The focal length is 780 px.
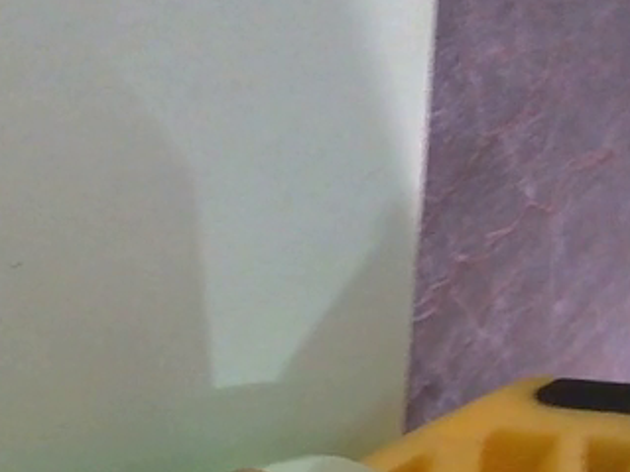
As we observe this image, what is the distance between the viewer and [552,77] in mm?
158

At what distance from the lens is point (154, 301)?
9.3 centimetres

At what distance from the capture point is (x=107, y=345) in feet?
0.291

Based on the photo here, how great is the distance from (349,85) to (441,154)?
2.7cm

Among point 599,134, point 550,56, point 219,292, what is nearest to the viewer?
point 219,292

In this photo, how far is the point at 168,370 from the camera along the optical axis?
0.315ft

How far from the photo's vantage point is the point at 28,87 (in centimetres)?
7.7

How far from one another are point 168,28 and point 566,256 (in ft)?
0.375

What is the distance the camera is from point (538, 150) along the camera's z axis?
0.518 feet

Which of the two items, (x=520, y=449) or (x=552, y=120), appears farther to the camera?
(x=552, y=120)

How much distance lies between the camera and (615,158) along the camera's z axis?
7.29 inches

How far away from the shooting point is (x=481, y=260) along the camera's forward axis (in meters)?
0.148

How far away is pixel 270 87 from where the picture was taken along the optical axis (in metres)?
0.102

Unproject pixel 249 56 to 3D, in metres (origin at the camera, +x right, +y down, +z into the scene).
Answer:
(-0.009, -0.023, 0.099)

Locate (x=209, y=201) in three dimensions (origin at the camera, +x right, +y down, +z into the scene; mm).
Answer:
(-13, -4, 97)

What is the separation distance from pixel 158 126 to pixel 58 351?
0.093 ft

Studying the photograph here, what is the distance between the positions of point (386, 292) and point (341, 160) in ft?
0.083

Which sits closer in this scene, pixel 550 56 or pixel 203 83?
pixel 203 83

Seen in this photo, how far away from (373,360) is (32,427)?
60mm

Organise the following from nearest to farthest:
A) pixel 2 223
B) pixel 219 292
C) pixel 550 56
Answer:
pixel 2 223 < pixel 219 292 < pixel 550 56

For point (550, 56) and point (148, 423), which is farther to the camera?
point (550, 56)

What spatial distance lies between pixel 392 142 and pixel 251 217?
31mm

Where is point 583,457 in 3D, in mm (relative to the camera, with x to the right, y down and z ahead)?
(37, 31, 112)
